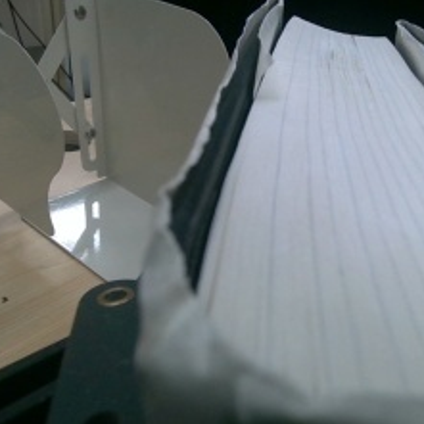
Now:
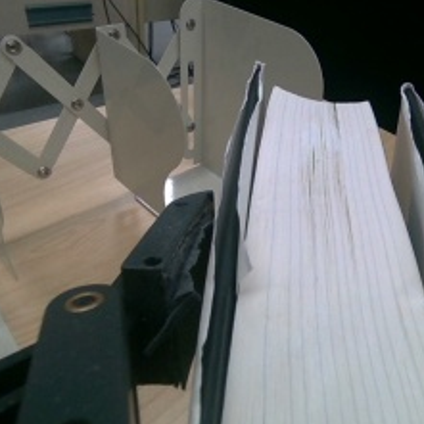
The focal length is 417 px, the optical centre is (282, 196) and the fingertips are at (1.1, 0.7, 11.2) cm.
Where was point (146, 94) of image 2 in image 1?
[25, 91]
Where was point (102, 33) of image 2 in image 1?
out of view
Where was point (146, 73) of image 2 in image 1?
[19, 60]
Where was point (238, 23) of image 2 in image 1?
[136, 10]
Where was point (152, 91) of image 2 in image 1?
[30, 83]
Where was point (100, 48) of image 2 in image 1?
out of view
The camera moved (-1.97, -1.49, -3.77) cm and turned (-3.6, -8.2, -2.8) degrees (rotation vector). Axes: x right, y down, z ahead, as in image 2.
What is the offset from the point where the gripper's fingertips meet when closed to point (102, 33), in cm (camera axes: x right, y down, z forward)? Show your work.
In image 1: out of view, so can't triangulate
Estimated depth ~ 29.1 cm
Right of the camera = (x - centre x) * depth / focal length = (102 - 282) * 29.1 / 417 = -12.6 cm
Down from the camera = (y - centre y) * depth / focal length = (33 - 196) * 29.1 / 417 = -11.4 cm
From the fingertips = (right, down, depth) - fingertips = (-12.6, -11.4, 29.1) - (1.1, 0.7, 11.2) = (-13.7, -12.1, 17.9) cm
Is that point where the fingertips would close? no
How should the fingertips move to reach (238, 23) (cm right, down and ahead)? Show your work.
In image 1: (136, 10)
Lens distortion: small
With the camera's turn undone = (136, 10) rotated by (3.6, 8.2, 2.8) degrees = (207, -20)
Disparity in y = -20 - 23 = -43 px
Pixels from centre = -20 - 196 = -216 px
Depth = (focal length * move down - pixels from centre * move ahead) / disparity = (417 * (-1.49) - (-216) * (-3.77)) / (-43) = (-621.33 - 814.32) / (-43) = -1435.65 / (-43) = 33.4 cm
Right of the camera = (x - centre x) * depth / focal length = (238 - 282) * 33.4 / 417 = -3.5 cm
Down from the camera = (y - centre y) * depth / focal length = (23 - 196) * 33.4 / 417 = -13.9 cm
From the fingertips = (right, down, depth) - fingertips = (-3.5, -13.9, 33.4) - (1.1, 0.7, 11.2) = (-4.6, -14.6, 22.2) cm
Is that point where the fingertips would close? no
